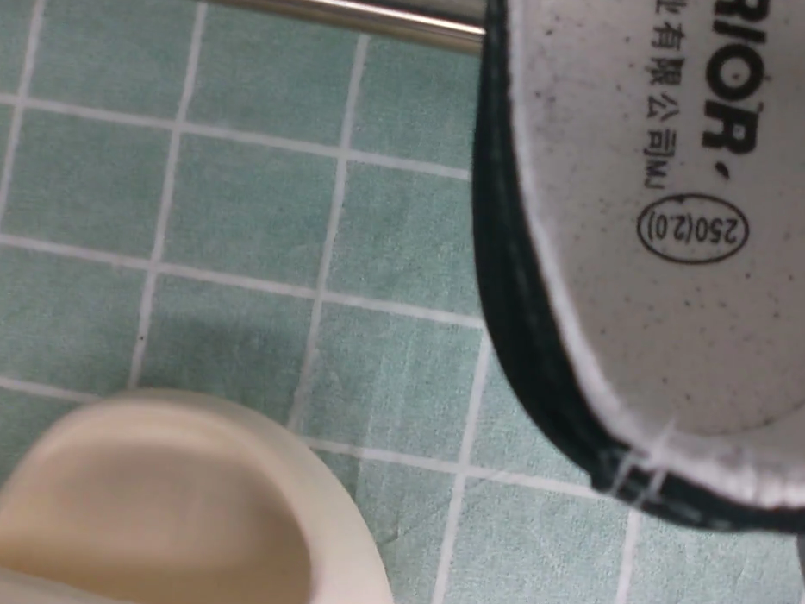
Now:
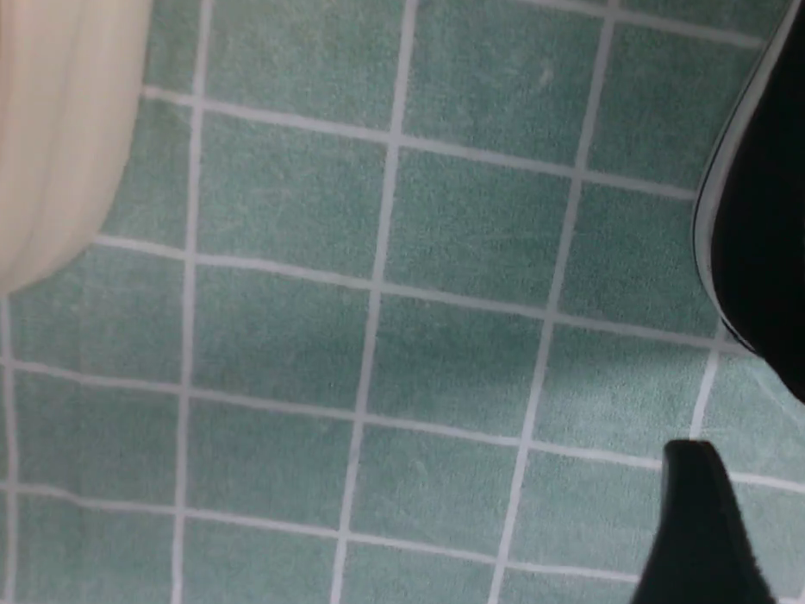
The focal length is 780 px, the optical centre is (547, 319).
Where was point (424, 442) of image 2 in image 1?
out of view
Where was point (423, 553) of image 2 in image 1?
out of view
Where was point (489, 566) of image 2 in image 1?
out of view
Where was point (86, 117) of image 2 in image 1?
out of view
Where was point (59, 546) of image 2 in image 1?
out of view
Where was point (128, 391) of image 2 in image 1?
out of view
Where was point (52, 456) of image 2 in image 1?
out of view
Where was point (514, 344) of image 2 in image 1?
out of view
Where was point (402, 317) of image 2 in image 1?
out of view
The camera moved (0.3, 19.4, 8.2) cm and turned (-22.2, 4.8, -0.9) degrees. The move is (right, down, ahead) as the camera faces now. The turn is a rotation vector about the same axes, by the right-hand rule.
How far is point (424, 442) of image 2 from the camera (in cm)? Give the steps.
Same point in image 1: out of view, so can't triangulate
Depth ≈ 22.4 cm
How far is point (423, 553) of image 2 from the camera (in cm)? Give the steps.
Same point in image 1: out of view, so can't triangulate
Depth ≈ 23.6 cm
